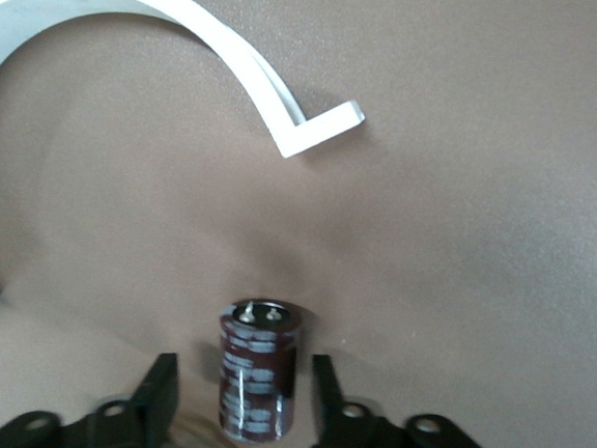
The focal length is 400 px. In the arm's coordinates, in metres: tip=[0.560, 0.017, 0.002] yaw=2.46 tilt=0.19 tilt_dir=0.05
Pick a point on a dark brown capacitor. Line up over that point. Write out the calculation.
Dark brown capacitor: at (256, 370)
Where the gripper would land: (243, 388)
Gap right in the image ≈ 0.009 m
Gap up in the image ≈ 0.020 m
Image right, in the arm's axes = (cos(yaw), sin(yaw)) = (cos(2.46), sin(2.46)) = (-0.777, 0.630)
Image up, in the arm's axes = (-sin(yaw), cos(yaw)) = (-0.630, -0.777)
Move = gap right * image right + gap up * image up = 0.009 * (-0.777, 0.630) + 0.020 * (-0.630, -0.777) = (-0.020, -0.010) m
New position = tip + move = (0.560, 0.017) + (-0.020, -0.010) = (0.540, 0.007) m
Length of the move = sqrt((-0.020)^2 + (-0.010)^2) = 0.022 m
Already lined up (within 0.02 m)? 0.022 >= 0.02, so no
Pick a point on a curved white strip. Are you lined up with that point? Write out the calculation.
Curved white strip: at (105, 2)
Where the gripper would land: (243, 388)
Gap right in the image ≈ -0.040 m
Gap up in the image ≈ 0.144 m
Image right, in the arm's axes = (cos(yaw), sin(yaw)) = (cos(2.46), sin(2.46)) = (-0.777, 0.630)
Image up, in the arm's axes = (-sin(yaw), cos(yaw)) = (-0.630, -0.777)
Move = gap right * image right + gap up * image up = -0.040 * (-0.777, 0.630) + 0.144 * (-0.630, -0.777) = (-0.060, -0.137) m
New position = tip + move = (0.560, 0.017) + (-0.060, -0.137) = (0.500, -0.120) m
Length of the move = sqrt((-0.060)^2 + (-0.137)^2) = 0.150 m
Lined up (within 0.02 m)? 0.150 >= 0.02, so no
